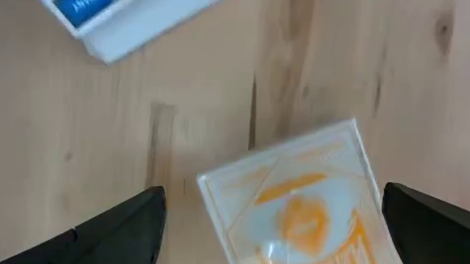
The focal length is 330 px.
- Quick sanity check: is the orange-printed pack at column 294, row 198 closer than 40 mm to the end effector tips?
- yes
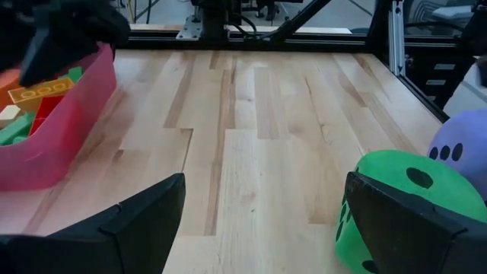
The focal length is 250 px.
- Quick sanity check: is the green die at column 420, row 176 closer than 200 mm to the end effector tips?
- yes
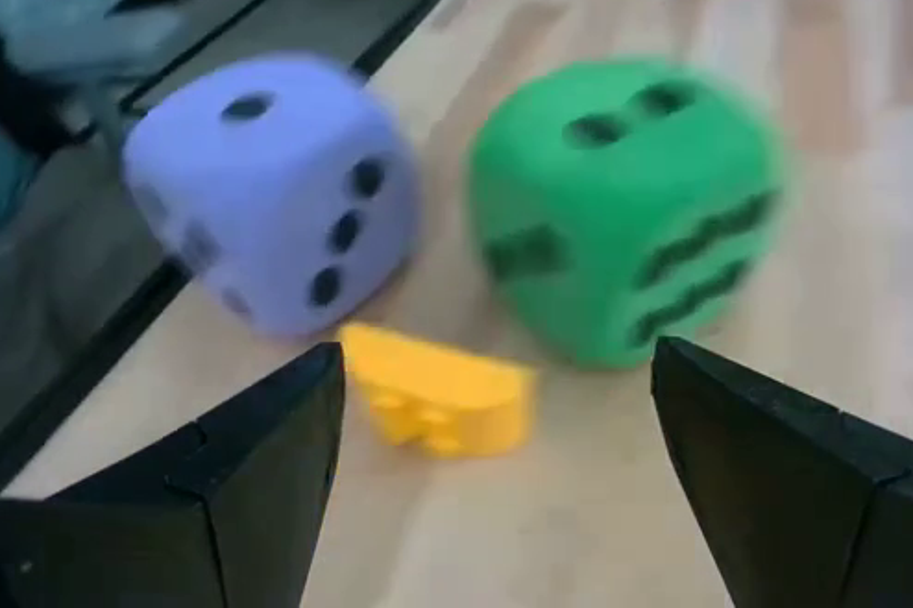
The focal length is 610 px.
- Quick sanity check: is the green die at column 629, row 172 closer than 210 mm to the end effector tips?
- yes
